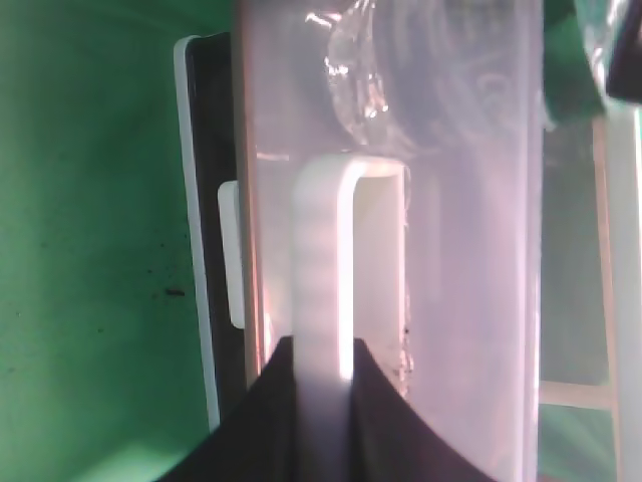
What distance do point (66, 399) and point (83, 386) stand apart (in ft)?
0.038

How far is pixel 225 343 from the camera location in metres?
0.365

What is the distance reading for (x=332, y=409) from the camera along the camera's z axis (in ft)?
0.298

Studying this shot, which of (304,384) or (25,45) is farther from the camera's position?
(25,45)

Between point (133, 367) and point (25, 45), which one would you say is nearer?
point (25, 45)

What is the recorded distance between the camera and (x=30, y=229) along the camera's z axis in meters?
0.273

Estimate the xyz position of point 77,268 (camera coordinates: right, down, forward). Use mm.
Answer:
(-146, 27, 295)

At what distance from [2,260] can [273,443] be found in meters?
0.246

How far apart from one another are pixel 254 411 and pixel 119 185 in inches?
10.94

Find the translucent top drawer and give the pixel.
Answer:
[471,251]

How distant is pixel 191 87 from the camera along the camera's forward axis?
0.372m

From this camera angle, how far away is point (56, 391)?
0.279m

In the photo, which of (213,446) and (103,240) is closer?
(213,446)

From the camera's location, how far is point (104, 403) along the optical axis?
0.997 feet

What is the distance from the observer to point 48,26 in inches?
11.42

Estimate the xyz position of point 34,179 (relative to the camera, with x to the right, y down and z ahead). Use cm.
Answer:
(-16.1, -2.4, 27.7)

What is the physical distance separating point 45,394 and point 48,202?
107mm

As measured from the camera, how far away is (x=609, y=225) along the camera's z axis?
0.257 m
